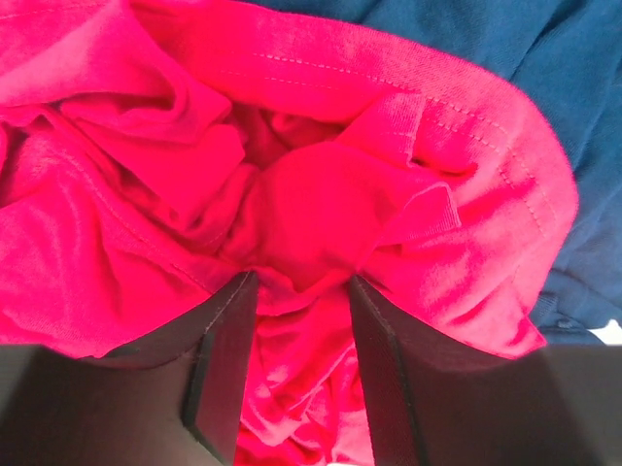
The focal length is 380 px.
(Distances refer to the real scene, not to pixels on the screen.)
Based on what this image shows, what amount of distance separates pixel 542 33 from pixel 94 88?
0.429ft

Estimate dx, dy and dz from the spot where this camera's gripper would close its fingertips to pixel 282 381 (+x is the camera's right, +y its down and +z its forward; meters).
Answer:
(-0.007, 0.040, 0.003)

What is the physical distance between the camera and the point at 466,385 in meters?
0.044

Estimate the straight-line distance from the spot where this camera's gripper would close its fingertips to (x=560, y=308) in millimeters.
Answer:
107

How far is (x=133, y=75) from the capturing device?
0.102 meters

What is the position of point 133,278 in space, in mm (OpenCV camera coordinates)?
(-60, 15, 134)

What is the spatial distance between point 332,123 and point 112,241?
0.085 metres

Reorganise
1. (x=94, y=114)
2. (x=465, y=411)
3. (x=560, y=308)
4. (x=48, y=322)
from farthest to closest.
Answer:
1. (x=560, y=308)
2. (x=48, y=322)
3. (x=94, y=114)
4. (x=465, y=411)

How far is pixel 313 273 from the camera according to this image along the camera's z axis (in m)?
0.137

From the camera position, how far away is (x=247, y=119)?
13.4cm

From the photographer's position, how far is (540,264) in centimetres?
14.1

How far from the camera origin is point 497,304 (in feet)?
0.452

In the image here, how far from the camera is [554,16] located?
110mm

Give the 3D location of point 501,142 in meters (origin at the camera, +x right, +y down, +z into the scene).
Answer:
(0.061, -0.029, 0.117)

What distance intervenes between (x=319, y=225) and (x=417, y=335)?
55 mm

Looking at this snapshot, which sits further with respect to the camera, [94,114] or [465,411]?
[94,114]

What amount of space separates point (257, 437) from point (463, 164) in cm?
13.4

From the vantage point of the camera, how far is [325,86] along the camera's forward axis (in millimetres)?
120

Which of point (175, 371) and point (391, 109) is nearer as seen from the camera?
point (175, 371)

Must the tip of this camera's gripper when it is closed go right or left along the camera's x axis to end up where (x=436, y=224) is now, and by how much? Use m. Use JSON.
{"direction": "right", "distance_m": 0.044}

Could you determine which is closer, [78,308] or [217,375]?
[217,375]

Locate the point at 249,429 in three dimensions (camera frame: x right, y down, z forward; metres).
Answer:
(-0.022, 0.079, 0.155)

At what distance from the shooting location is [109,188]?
0.400 feet

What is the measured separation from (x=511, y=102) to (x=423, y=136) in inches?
1.10

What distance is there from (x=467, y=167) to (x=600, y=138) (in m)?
0.044

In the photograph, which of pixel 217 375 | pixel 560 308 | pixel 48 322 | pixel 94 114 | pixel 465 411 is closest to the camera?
pixel 465 411

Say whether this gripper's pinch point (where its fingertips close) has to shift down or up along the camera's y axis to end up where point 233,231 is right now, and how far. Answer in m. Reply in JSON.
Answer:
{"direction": "up", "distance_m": 0.020}
